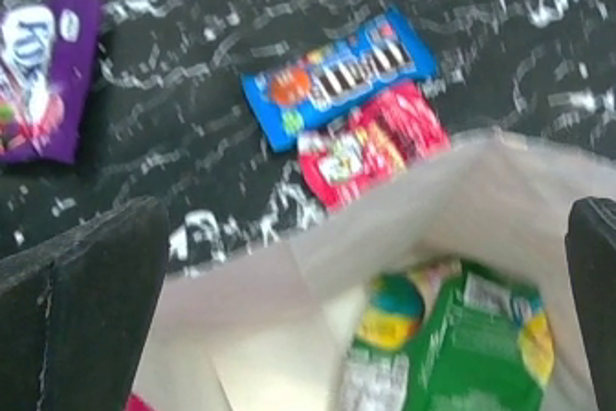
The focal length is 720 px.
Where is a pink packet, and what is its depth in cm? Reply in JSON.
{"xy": [389, 133], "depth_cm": 51.7}
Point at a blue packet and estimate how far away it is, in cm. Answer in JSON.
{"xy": [299, 96], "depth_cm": 51.6}
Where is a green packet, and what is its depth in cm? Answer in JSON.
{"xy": [450, 360], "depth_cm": 41.0}
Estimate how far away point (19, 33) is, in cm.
49.6
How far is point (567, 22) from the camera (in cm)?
57.0
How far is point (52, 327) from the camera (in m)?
0.10
